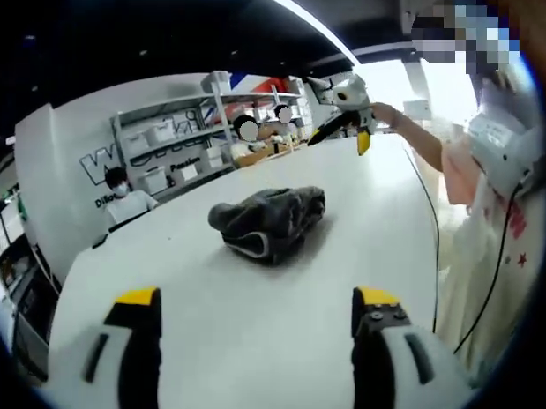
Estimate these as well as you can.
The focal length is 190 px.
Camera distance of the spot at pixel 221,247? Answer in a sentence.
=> The camera sees the spot at pixel 221,247 at a depth of 396 mm.
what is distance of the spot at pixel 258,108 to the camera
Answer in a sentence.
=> The depth of the spot at pixel 258,108 is 3325 mm.
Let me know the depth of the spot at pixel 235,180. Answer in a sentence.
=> The z-distance from the camera to the spot at pixel 235,180 is 998 mm.
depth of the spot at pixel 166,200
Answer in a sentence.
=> The camera sees the spot at pixel 166,200 at a depth of 2020 mm.
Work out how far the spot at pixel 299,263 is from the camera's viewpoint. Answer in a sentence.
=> The spot at pixel 299,263 lies at roughly 278 mm from the camera.
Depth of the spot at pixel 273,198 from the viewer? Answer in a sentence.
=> The distance from the camera to the spot at pixel 273,198 is 294 mm.
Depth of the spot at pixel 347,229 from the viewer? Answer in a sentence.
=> The camera depth at the spot at pixel 347,229 is 322 mm.
